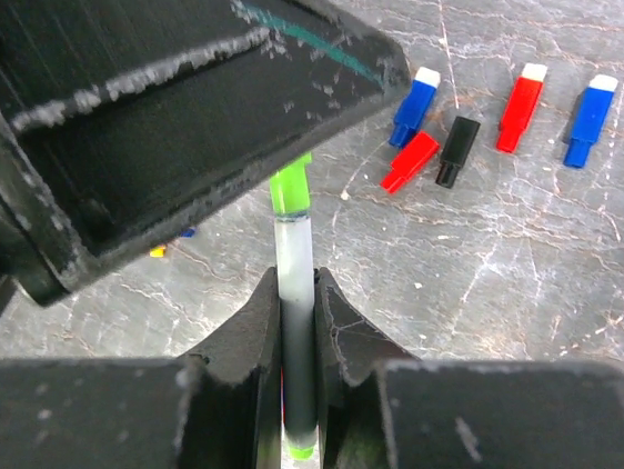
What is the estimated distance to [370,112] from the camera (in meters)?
0.094

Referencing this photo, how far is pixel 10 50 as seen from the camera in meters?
0.062

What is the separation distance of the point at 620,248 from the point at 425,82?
118 millimetres

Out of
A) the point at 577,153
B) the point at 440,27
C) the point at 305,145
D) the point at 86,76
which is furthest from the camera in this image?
the point at 440,27

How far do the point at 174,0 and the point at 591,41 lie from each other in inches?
8.27

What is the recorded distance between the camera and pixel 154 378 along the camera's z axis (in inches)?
1.32

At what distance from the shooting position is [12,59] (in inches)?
2.46

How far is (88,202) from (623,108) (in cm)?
22.9

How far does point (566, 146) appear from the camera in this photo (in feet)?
0.675

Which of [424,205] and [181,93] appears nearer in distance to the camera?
[181,93]

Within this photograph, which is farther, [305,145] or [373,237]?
[373,237]

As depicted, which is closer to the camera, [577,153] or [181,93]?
[181,93]

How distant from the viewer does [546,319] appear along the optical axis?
0.676ft

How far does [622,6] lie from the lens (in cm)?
20.1

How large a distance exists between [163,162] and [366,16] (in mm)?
199

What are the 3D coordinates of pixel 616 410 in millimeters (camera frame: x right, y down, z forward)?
(23, 13, 33)

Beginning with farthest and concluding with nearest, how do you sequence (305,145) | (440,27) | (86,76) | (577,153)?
(440,27) > (577,153) > (305,145) > (86,76)

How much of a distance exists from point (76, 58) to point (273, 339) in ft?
0.201

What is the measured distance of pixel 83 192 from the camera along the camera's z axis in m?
0.068

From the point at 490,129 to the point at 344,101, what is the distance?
151 mm

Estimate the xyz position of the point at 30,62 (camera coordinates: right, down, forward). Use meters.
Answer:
(-0.042, -0.026, 0.064)

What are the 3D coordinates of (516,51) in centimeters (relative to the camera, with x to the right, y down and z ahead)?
(10.1, -9.0, 21.3)

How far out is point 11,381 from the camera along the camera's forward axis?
3.3cm
